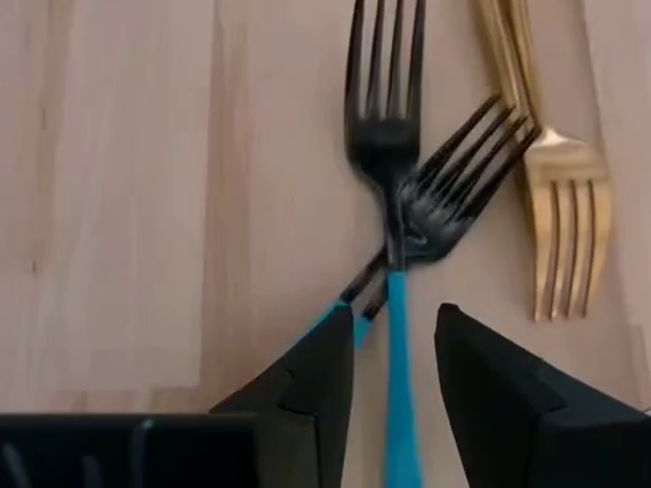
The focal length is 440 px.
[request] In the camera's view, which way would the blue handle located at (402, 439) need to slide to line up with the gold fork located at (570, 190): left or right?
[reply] right
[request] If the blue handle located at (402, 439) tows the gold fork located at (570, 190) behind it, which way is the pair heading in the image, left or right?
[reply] left
